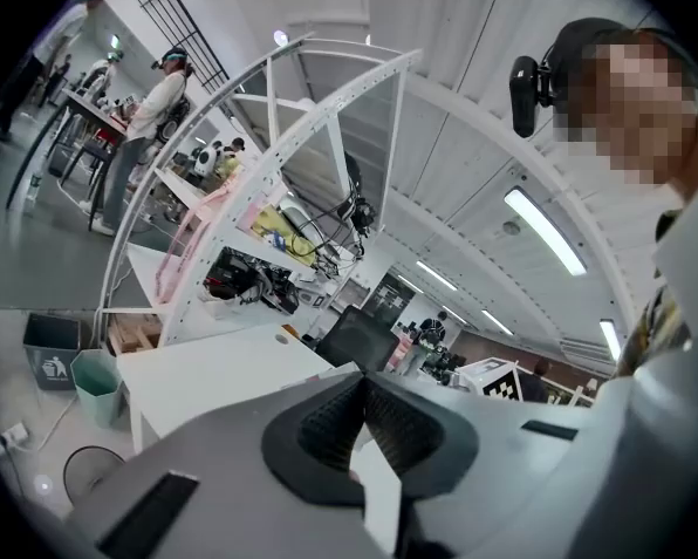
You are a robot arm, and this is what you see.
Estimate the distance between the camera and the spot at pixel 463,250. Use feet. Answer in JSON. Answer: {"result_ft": 8.9}
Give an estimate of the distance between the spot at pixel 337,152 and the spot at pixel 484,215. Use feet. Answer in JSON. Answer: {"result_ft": 7.8}
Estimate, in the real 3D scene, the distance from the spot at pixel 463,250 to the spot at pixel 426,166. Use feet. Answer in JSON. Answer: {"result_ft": 5.1}
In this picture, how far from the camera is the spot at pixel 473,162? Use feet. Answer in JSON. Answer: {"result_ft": 4.7}
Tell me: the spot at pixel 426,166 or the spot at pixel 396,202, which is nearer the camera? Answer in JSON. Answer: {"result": "spot at pixel 426,166"}
